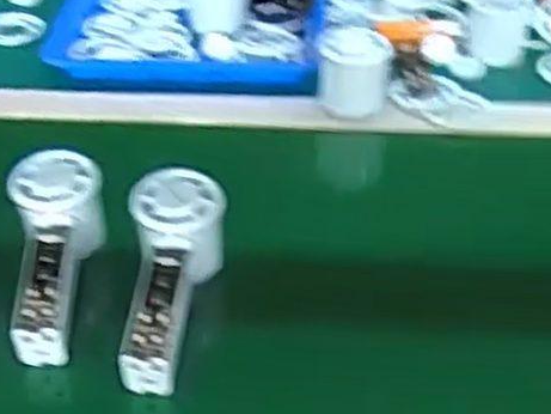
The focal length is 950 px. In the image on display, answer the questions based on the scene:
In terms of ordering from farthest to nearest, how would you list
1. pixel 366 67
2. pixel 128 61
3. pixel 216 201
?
pixel 128 61 > pixel 366 67 > pixel 216 201

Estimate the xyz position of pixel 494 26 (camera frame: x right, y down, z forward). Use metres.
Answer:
(0.200, -0.165, 0.884)

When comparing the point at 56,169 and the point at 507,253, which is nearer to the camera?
the point at 56,169

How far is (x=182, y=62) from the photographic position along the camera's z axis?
2.836 ft

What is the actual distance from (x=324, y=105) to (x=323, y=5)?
177 millimetres

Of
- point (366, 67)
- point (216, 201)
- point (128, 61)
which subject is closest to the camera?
point (216, 201)

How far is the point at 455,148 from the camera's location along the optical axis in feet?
2.703

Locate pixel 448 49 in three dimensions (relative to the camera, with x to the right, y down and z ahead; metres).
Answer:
(0.156, -0.141, 0.866)

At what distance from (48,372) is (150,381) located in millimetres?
79

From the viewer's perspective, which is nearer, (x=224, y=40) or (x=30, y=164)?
(x=30, y=164)

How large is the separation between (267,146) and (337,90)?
0.095 metres

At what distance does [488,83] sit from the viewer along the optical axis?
85.4 centimetres

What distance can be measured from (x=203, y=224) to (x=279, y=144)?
24.3 centimetres

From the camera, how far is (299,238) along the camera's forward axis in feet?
2.804

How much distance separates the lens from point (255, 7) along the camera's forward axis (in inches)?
36.00

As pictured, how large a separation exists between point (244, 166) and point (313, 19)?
0.162m

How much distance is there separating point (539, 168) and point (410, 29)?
0.174 m

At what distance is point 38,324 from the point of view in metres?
0.568

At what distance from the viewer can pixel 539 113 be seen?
31.88 inches

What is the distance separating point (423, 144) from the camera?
2.715ft

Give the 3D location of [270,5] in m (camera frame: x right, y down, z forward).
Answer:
(-0.005, -0.191, 0.912)

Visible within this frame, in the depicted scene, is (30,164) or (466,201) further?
(466,201)

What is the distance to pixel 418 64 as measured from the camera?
2.786 feet
